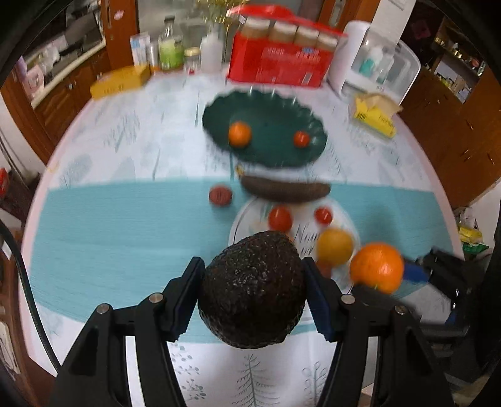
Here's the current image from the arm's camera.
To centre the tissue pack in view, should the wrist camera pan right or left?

Right

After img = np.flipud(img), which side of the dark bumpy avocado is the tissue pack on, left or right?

Right

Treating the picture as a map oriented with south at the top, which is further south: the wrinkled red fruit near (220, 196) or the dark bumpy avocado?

The wrinkled red fruit

